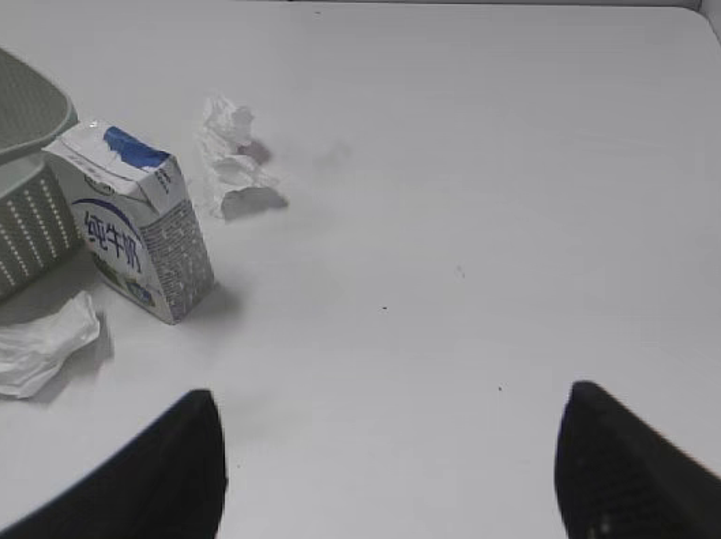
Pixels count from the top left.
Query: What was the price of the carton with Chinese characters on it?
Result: Can't tell from the photo.
Query: Could you tell me how far to the left or right the basket near (6, 204) is from the fingers? Give it in meters.
Result: 0.217 to the left
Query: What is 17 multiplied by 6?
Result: 17 multiplied by 6 is 102.
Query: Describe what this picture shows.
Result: A gripper's two dark fingers reach over a white table that holds a small drink carton, crumpled white tissues or wrappers, and part of a pale basket at the left edge.
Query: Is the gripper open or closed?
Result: The gripper is open, with its two dark fingers spread wide apart.
